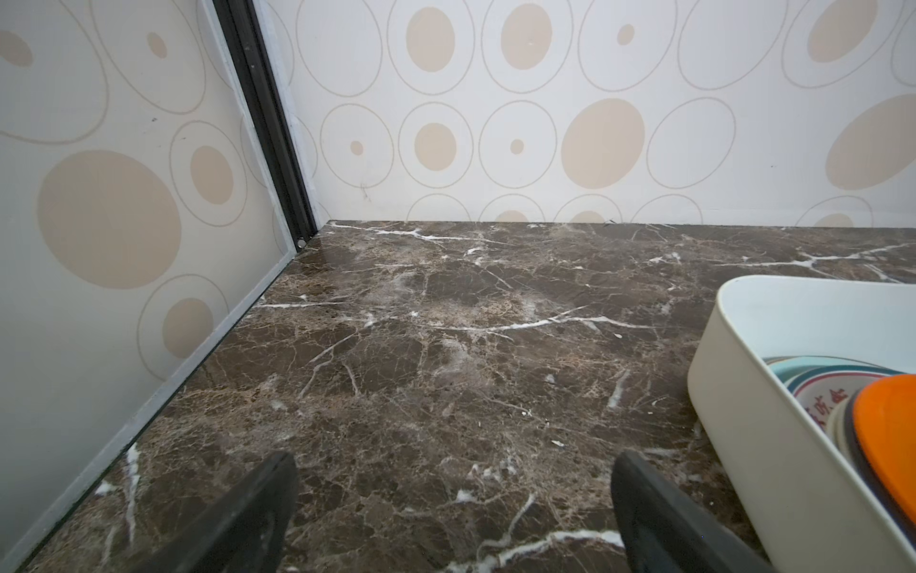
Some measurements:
Please report the left/right offset of the plastic bin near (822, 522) from the gripper. (Unit: centimeters) Return JSON. Count right as positive.
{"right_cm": 15.2}
Find the distance between the plastic bin and the camera. (Unit: centimeters) Return JSON.
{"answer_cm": 13.2}
How far should the fingers shift up or down, in the wrist frame, to be in line with the plastic bin? (Unit: centimeters) Return JSON. Positive means down.
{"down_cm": 5.2}
